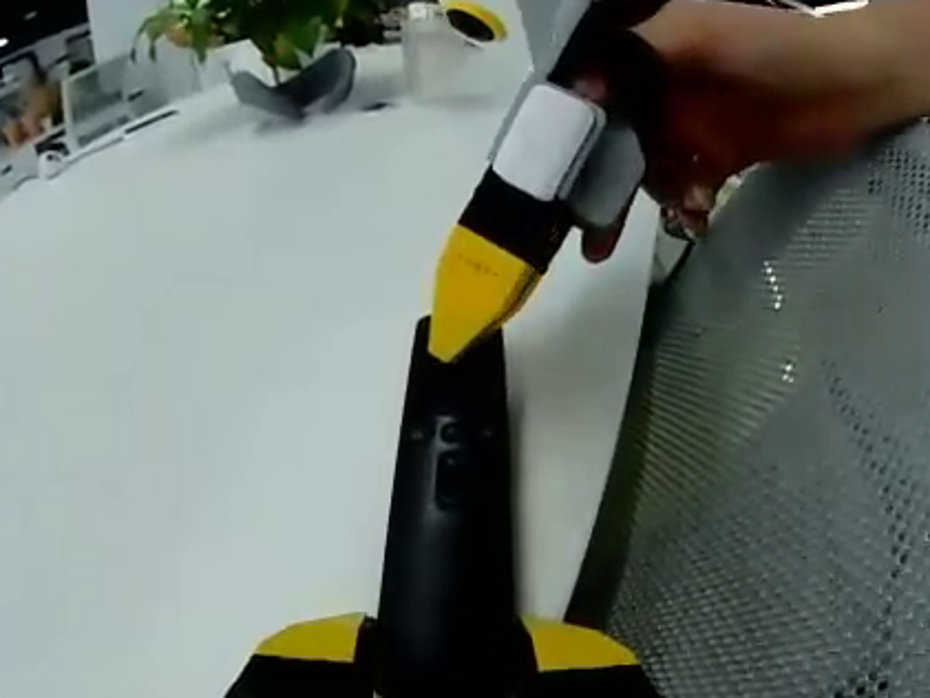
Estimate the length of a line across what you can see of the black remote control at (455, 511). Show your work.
True size ~ 3.6 cm
Edges: (393, 507), (512, 516)
Apparent size = sqrt((512 - 393)**2 + (516 - 507)**2) = 119 px
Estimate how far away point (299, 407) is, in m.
0.186
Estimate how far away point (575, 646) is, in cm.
9.3
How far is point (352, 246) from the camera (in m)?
0.275
